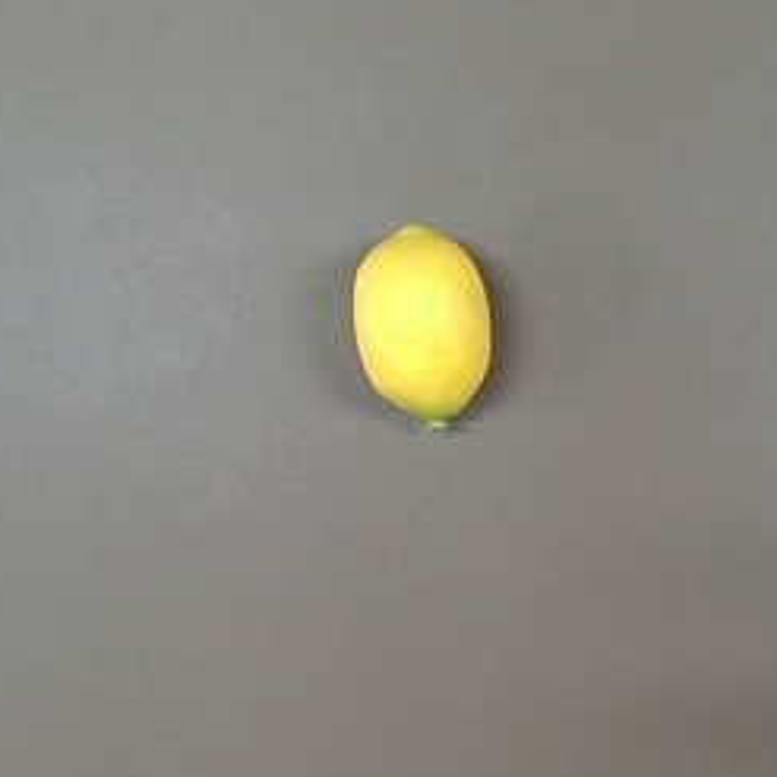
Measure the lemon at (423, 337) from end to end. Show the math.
Real size ≈ 8.6 cm
Opposite edges: (423, 225), (423, 418)
Size in the image = 418 − 225 = 193 px
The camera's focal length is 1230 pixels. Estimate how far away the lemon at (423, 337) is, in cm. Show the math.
Distance = focal length × real size ÷ size in the image = 1230 × 8.6 ÷ 193 = 54.8 cm
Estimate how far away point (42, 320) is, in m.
0.601
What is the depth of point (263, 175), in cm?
59.4
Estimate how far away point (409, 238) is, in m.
0.545
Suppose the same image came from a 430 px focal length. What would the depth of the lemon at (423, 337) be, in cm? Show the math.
Distance = focal length × real size ÷ size in the image = 430 × 8.6 ÷ 193 = 19.2 cm
